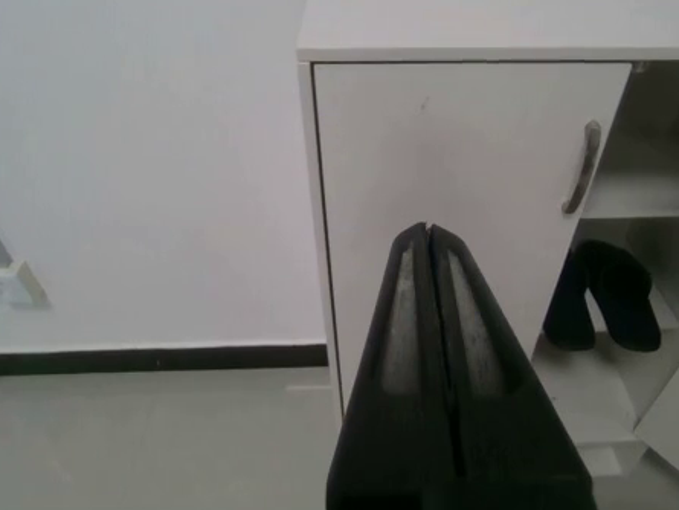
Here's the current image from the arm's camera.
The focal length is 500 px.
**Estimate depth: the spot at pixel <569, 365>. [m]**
0.978m

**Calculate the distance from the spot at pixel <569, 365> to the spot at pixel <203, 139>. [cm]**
81.8cm

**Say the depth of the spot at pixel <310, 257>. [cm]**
97.1cm

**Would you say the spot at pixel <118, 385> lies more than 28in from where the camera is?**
yes

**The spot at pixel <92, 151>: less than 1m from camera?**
yes

